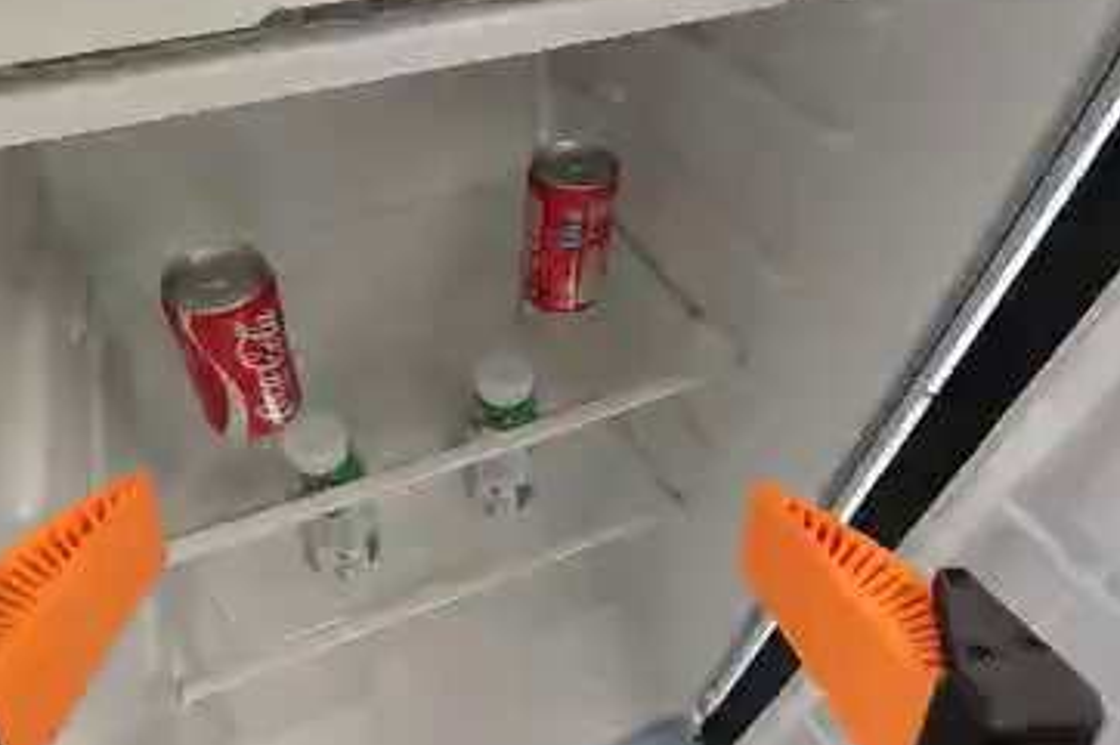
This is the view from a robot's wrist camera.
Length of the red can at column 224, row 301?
The span of the red can at column 224, row 301 along its longest direction is 11.1 cm.
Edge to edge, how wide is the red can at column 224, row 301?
The red can at column 224, row 301 is approximately 5.3 cm in width.
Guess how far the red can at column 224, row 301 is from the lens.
As far as I can tell, the red can at column 224, row 301 is 37.0 cm from the camera.
